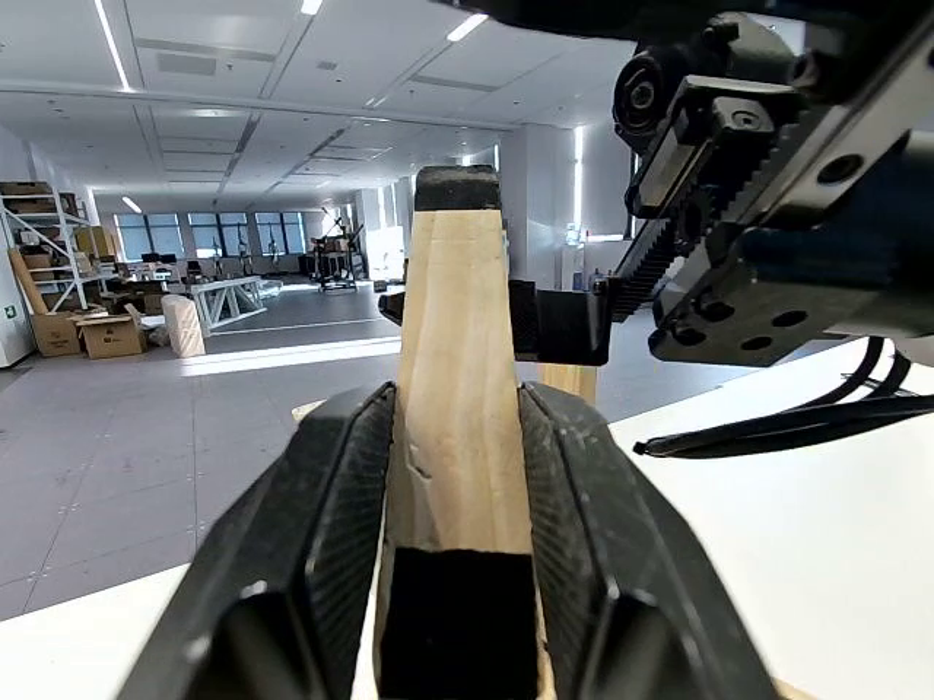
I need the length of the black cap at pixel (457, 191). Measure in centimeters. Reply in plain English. The maximum extent of the black cap at pixel (457, 191) is roughly 2.4 cm.
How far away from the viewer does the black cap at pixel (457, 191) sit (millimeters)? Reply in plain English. The camera sees the black cap at pixel (457, 191) at a depth of 126 mm.
